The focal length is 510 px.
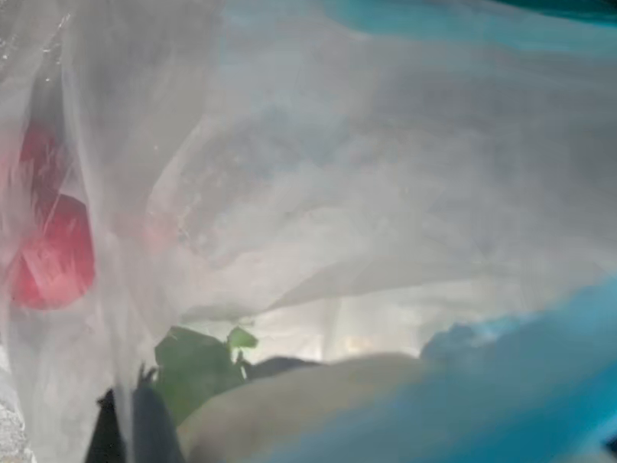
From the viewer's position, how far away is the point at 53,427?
0.353 m

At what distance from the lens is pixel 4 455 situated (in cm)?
36.1

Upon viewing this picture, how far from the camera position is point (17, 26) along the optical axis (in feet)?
0.955

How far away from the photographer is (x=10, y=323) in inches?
13.04

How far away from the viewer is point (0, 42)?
29.1 centimetres
